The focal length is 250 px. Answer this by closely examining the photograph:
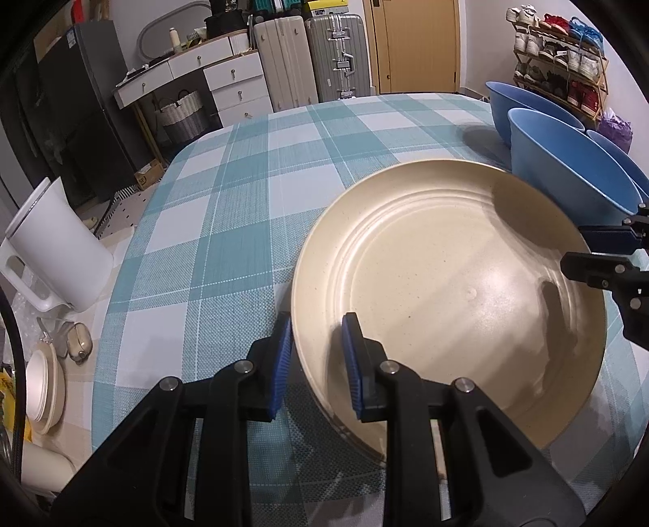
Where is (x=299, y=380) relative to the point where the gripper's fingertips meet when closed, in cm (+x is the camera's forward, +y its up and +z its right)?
(1.7, -4.9, -1.1)

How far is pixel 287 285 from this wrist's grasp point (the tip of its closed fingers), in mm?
77

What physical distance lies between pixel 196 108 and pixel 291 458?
2.148 m

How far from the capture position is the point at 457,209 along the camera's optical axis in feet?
0.638

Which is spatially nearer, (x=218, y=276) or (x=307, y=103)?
(x=218, y=276)

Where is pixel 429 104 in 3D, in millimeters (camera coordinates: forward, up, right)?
(454, 343, 260)

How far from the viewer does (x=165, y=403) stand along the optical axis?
5.5 cm

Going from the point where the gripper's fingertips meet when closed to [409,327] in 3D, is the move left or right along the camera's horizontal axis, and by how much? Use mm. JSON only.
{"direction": "right", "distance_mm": 62}

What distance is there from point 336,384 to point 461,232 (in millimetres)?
158

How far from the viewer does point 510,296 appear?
154mm

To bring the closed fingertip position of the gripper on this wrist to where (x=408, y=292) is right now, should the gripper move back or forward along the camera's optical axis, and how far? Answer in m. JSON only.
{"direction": "forward", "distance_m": 0.035}

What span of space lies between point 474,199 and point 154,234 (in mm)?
382

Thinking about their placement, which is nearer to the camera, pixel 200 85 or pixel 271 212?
pixel 271 212

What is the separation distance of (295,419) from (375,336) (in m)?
0.076

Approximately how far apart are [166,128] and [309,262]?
2.114m

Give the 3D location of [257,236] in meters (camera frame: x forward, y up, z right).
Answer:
(0.248, 0.017, -0.061)

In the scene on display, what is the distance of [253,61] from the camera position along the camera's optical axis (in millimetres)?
1314

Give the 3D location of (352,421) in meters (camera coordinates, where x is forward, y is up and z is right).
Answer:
(0.092, -0.076, 0.016)

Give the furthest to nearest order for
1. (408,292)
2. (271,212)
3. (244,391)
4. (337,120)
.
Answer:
(337,120)
(271,212)
(408,292)
(244,391)

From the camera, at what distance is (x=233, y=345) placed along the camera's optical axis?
17.4 centimetres

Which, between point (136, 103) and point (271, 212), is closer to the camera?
point (271, 212)

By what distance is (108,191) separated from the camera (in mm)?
1760

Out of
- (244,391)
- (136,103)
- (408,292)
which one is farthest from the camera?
(136,103)

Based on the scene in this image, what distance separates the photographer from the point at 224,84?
139.9 cm

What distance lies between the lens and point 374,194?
188mm

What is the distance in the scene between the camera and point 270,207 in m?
0.275

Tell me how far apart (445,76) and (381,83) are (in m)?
0.848
